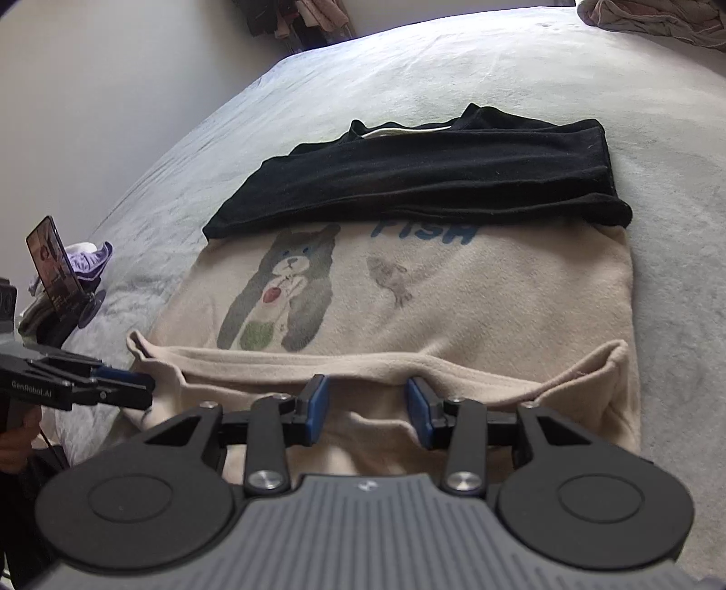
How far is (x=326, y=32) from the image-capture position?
75.08 inches

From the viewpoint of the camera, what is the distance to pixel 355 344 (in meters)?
0.189

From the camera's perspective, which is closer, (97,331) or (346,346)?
(346,346)

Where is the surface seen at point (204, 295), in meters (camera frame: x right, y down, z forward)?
(-0.148, -0.005, 0.288)

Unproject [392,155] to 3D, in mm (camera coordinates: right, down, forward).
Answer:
(26, -134, 291)

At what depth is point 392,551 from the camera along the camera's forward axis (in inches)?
1.57

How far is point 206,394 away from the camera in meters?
0.170

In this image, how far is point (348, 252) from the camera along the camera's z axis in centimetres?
24.1

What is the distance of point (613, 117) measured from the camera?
0.767ft

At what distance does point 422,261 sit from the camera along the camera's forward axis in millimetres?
207

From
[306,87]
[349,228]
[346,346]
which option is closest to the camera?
[346,346]

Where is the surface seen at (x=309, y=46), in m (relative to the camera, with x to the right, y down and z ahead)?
(-0.421, -1.937, 2.010)

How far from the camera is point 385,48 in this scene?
0.782 meters

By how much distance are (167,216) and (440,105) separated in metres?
0.475

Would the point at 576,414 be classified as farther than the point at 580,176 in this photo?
No

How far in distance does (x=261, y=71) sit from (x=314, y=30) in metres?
0.516

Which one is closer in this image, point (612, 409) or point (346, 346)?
point (612, 409)

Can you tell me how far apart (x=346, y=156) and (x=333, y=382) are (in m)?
0.251

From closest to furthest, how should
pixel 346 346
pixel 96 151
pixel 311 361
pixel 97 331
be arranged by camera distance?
pixel 311 361 < pixel 346 346 < pixel 97 331 < pixel 96 151

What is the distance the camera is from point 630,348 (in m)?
0.117

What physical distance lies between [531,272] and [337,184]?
0.188 m

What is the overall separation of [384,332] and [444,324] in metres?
0.034

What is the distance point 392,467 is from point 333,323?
10.3 cm
